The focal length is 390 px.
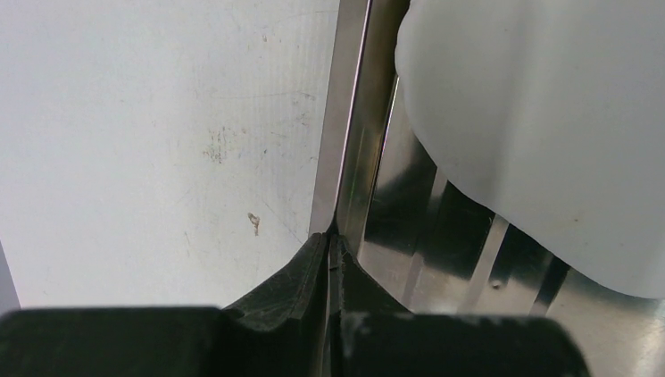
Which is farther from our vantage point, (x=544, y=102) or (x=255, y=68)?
(x=255, y=68)

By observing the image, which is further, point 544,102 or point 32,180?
point 32,180

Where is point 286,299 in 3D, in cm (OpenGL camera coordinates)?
(-1.0, -2.4, -8.3)

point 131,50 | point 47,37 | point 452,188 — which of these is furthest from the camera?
point 47,37

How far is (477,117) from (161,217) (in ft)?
0.591

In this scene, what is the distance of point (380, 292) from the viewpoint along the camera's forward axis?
89mm

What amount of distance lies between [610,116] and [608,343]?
0.076m

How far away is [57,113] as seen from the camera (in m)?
0.236

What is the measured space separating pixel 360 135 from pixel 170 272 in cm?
15.9

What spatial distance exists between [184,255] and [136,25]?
0.389 feet

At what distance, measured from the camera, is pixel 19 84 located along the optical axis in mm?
247

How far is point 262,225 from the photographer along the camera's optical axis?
181mm

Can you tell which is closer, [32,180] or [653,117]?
[653,117]

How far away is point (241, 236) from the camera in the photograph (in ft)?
0.624

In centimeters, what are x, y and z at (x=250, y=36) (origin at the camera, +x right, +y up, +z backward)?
(-3.2, 5.9, -15.2)

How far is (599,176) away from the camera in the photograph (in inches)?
3.79

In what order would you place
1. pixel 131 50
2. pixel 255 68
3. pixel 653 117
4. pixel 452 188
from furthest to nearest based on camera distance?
pixel 131 50
pixel 255 68
pixel 452 188
pixel 653 117

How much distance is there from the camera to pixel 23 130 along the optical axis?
0.263m

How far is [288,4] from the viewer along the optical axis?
0.140 metres

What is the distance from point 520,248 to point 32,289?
1.309 feet

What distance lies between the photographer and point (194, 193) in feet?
0.648

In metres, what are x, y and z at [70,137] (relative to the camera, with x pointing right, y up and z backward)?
(-0.158, 0.031, -0.237)

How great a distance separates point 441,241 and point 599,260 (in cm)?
4.9
